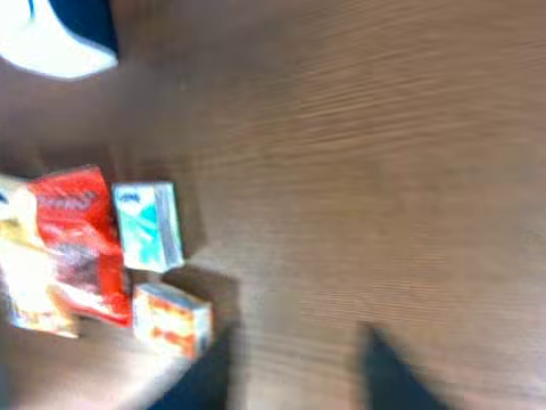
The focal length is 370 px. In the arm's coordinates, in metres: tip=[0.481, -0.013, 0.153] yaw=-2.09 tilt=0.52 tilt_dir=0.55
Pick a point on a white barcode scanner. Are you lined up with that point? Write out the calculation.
White barcode scanner: pixel (51, 35)
Where the gripper would land: (411, 218)
Offset right in the picture ≈ -0.261 m
Offset up in the picture ≈ 0.125 m
Picture right, in the arm's axes = (cos(yaw), sin(yaw)) = (cos(-2.09), sin(-2.09)) = (-0.496, -0.868)
Picture up, in the arm's axes = (-sin(yaw), cos(yaw)) = (0.868, -0.496)
Move = offset right · picture right + offset up · picture up = -0.261 · (-0.496, -0.868) + 0.125 · (0.868, -0.496) = (0.238, 0.165) m
Target = tip + move = (0.481, -0.013) + (0.238, 0.165) = (0.719, 0.152) m
Distance to move = √(0.238² + 0.165²) = 0.290 m
Lined up (within 0.02 m)? 0.290 ≥ 0.02, so no
